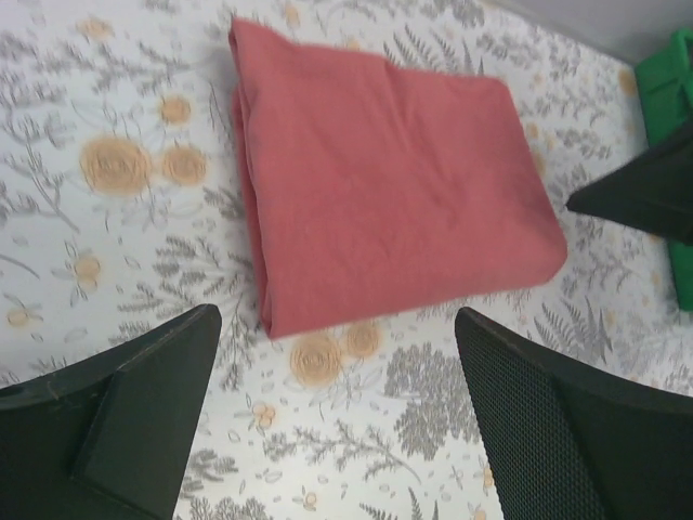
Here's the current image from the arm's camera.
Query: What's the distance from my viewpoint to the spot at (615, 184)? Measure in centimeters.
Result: Depth: 31 centimeters.
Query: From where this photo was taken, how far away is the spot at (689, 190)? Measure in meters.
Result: It's about 0.30 meters away.
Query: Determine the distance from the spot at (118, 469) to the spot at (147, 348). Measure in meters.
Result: Estimated: 0.03 meters.
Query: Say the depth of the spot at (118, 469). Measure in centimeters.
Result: The depth is 8 centimeters.
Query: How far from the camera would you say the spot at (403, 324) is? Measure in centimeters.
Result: The depth is 34 centimeters.
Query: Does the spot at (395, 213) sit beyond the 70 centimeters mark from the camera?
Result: No.
